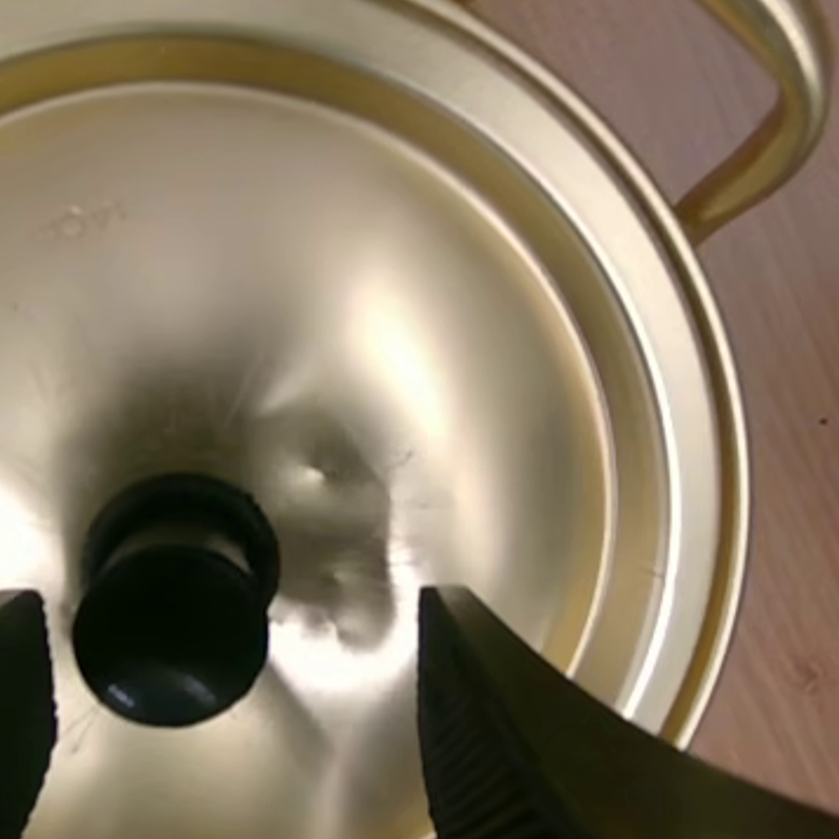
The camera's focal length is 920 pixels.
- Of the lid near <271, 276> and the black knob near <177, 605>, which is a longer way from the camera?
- The lid
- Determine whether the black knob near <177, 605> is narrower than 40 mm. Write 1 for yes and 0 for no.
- 1
